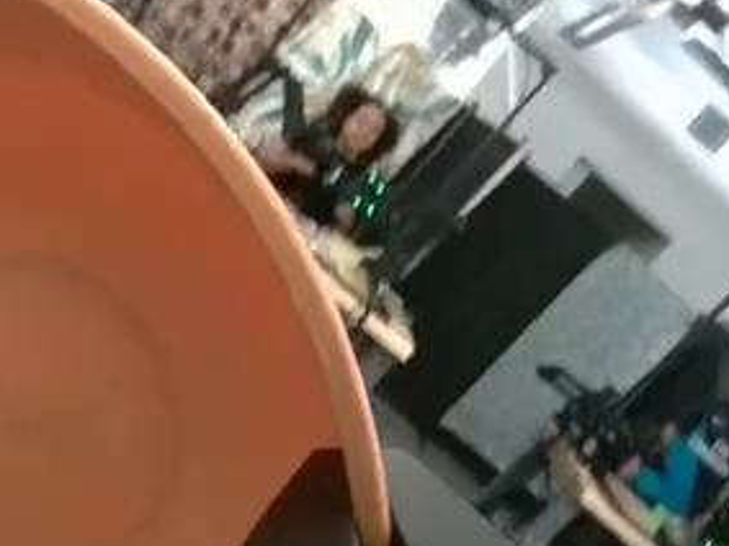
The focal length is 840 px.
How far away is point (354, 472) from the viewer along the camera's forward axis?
0.083 m

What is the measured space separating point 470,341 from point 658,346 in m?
0.715

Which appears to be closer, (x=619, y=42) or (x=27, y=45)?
(x=27, y=45)

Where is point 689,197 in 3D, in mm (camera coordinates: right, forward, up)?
(1297, 3627, 296)

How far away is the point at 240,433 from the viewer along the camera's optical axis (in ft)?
0.417

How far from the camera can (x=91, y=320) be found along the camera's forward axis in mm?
138

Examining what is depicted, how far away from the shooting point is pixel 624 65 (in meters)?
3.686

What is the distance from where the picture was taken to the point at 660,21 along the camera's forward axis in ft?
12.130

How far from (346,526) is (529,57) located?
12.371 ft

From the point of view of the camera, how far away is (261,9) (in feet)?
11.192

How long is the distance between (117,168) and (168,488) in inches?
2.14

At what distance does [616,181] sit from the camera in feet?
11.917

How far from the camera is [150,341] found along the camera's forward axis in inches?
5.37

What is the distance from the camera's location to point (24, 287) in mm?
138

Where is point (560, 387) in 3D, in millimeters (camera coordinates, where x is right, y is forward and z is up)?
(754, 3377, -458)

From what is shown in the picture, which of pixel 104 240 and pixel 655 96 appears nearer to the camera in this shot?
pixel 104 240

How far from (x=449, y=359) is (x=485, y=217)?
22.90 inches

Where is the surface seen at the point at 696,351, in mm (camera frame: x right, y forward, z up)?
(1231, 3306, -306)

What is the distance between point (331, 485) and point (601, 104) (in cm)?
378.5

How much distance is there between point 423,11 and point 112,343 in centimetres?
357.2
